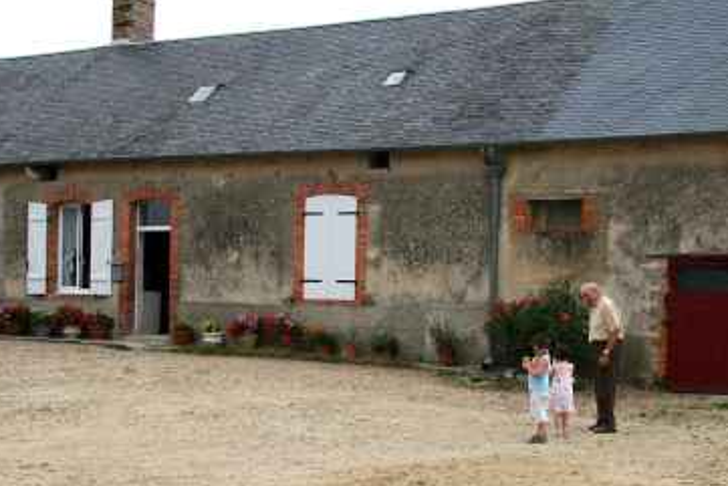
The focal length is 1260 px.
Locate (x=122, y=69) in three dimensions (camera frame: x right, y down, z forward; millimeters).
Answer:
(-4425, -3178, 23596)

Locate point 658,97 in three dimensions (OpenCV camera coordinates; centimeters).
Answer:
(382, -188, 1616)

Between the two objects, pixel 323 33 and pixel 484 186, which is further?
pixel 323 33

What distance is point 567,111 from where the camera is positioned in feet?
54.7

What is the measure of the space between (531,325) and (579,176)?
221 cm

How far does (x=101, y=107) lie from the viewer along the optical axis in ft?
72.7

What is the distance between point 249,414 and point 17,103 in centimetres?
1329

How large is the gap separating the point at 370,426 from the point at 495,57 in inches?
354

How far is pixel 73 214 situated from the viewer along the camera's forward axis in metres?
21.0

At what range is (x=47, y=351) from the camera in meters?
18.0

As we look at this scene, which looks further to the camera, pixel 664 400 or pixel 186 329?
pixel 186 329

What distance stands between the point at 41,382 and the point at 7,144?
330 inches

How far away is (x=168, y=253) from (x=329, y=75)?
3825mm

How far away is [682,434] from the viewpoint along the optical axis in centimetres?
1148

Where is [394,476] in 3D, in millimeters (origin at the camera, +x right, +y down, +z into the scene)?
(209, 1610, 8627)

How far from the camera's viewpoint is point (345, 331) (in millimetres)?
17954

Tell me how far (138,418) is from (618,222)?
6.97 m

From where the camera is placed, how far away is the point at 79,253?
68.2 feet

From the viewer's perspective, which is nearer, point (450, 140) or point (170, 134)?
point (450, 140)

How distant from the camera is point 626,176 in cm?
1585

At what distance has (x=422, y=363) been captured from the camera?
1716 centimetres
